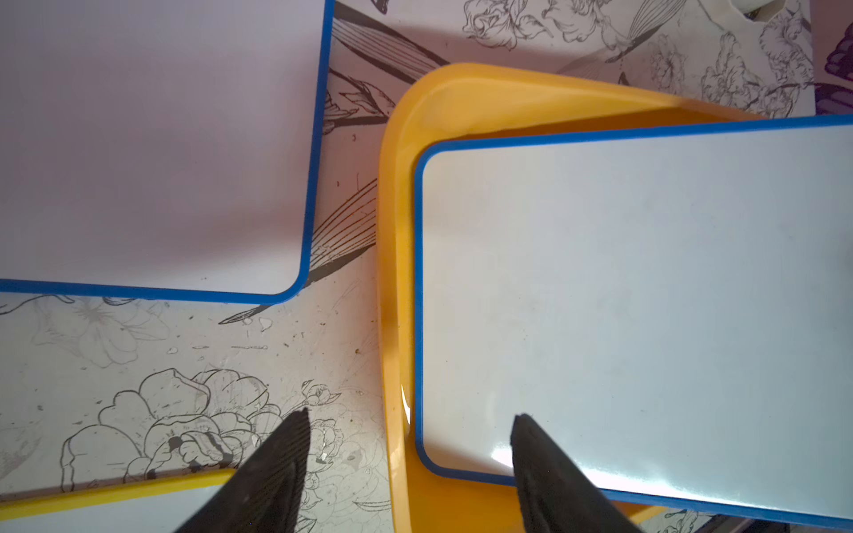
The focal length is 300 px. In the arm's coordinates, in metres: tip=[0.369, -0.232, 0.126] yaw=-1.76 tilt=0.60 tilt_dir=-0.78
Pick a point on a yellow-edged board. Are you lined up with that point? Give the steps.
Yellow-edged board: at (116, 507)
Going straight down, the gripper lands at: (381, 384)
Error right in the image ≈ -0.124 m
Error up in the image ≈ -0.069 m
Image right, in the arm's axes = (cos(yaw), sin(yaw)) = (cos(-1.76), sin(-1.76)) = (-0.188, -0.982)
Image up, in the arm's axes = (-sin(yaw), cos(yaw)) = (0.982, -0.188)
Move = error right * image right + error up * image up = -0.124 * (-0.188, -0.982) + (-0.069) * (0.982, -0.188) = (-0.044, 0.135) m
Goal = tip + move = (0.369, -0.232) + (-0.044, 0.135) = (0.325, -0.097) m
Length of the move = sqrt((-0.044)^2 + 0.135^2) = 0.142 m
Lined up (within 0.02 m)? 0.142 >= 0.02, so no
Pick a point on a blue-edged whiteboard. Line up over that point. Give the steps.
Blue-edged whiteboard: at (646, 300)
Going straight down, the gripper lands at: (381, 384)
Error right in the image ≈ 0.158 m
Error up in the image ≈ 0.029 m
Image right, in the arm's axes = (cos(yaw), sin(yaw)) = (cos(-1.76), sin(-1.76)) = (-0.188, -0.982)
Image up, in the arm's axes = (-sin(yaw), cos(yaw)) = (0.982, -0.188)
Move = error right * image right + error up * image up = 0.158 * (-0.188, -0.982) + 0.029 * (0.982, -0.188) = (-0.001, -0.161) m
Goal = tip + move = (0.369, -0.232) + (-0.001, -0.161) = (0.368, -0.393) m
Length of the move = sqrt((-0.001)^2 + (-0.161)^2) = 0.161 m
Lined up to begin with (within 0.02 m)? 0.161 >= 0.02, so no
